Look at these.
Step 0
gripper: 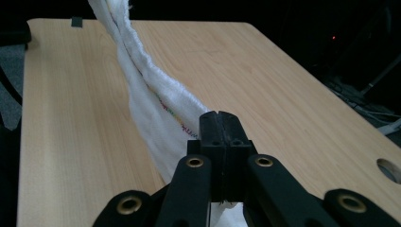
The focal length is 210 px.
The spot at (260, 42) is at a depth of 0.60 metres.
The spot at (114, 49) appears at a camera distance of 0.41 metres.
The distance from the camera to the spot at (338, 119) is 0.43 metres.
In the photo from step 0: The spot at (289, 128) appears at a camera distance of 0.37 metres.
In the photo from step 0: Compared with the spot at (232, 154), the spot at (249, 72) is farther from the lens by 0.40 metres.
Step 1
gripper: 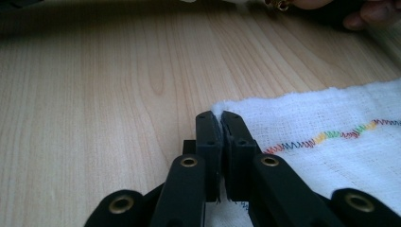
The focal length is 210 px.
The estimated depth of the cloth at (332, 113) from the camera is 0.11 metres.
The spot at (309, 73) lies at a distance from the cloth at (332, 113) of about 0.05 metres.
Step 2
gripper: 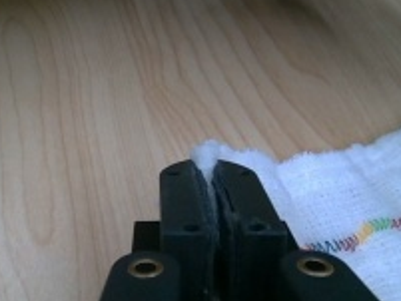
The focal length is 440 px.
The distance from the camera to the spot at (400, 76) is 0.22 metres.
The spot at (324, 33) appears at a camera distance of 0.22 metres.
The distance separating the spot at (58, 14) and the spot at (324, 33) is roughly 0.13 metres.
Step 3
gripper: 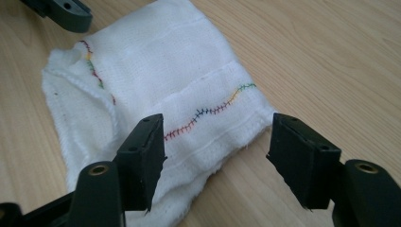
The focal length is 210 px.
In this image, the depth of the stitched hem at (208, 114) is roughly 0.13 metres.
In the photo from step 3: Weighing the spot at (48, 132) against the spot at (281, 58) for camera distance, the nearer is the spot at (48, 132).
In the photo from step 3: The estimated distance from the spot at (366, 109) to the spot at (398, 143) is 0.03 metres.
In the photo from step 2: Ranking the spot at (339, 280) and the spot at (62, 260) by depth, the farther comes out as the spot at (62, 260).
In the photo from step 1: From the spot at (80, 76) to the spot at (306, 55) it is 0.16 metres.
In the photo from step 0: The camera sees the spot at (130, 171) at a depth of 0.25 metres.
